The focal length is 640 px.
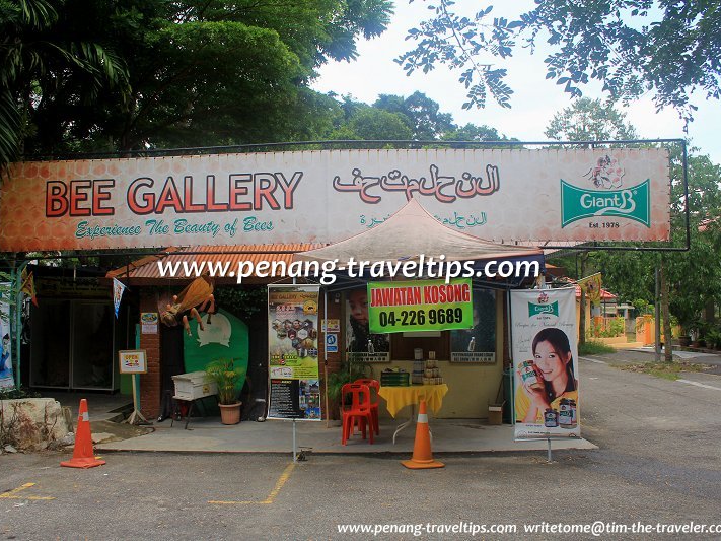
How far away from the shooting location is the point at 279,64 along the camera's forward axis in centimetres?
1474

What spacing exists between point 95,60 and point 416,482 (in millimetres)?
10014

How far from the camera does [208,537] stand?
5776mm

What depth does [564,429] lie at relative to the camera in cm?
847

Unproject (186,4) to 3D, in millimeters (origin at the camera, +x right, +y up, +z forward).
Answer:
(-4272, 6504, 15518)

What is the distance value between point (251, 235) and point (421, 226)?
3.29m

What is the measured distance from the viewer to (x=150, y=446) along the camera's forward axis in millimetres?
9910

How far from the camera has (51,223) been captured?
11809 mm

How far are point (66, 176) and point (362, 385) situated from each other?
6.83 metres

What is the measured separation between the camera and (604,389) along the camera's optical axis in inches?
677

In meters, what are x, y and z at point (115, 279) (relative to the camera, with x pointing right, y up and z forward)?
(-4.24, -0.16, 10.92)

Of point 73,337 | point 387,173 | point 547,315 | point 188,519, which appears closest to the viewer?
point 188,519

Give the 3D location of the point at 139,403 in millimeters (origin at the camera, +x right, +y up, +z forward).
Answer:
(-4245, -2550, 12150)

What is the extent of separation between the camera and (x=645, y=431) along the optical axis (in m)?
11.1

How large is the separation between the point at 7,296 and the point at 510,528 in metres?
9.56

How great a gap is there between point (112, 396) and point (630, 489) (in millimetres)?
11587

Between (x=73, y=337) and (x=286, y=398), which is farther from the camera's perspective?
(x=73, y=337)

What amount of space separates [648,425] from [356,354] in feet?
17.9

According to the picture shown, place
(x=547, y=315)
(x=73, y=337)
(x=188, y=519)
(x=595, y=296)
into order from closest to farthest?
(x=188, y=519)
(x=547, y=315)
(x=73, y=337)
(x=595, y=296)

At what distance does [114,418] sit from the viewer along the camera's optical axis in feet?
39.3

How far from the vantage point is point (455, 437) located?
10.3 meters

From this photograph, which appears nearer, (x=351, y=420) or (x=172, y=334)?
(x=351, y=420)

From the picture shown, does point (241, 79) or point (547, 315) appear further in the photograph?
point (241, 79)
